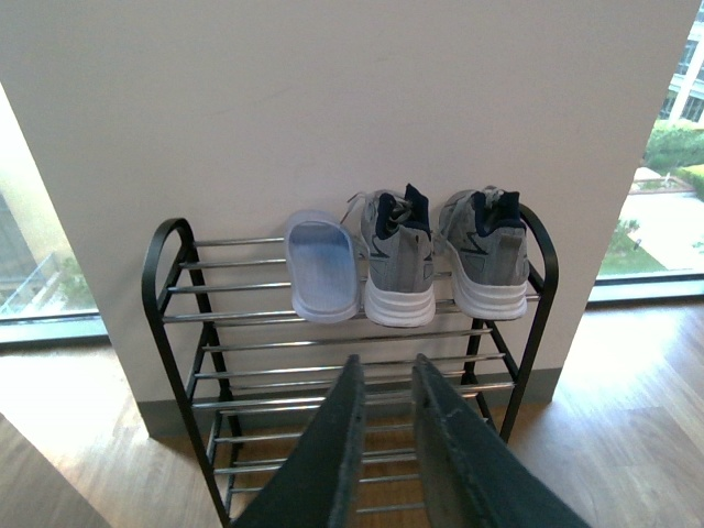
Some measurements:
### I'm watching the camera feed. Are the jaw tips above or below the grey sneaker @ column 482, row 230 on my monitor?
below

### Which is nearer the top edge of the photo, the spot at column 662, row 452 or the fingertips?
the fingertips

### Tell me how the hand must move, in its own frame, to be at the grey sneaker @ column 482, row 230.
right 13.5 centimeters, down 13.7 centimeters, forward 36.8 centimeters

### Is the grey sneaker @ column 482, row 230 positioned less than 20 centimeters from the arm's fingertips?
no

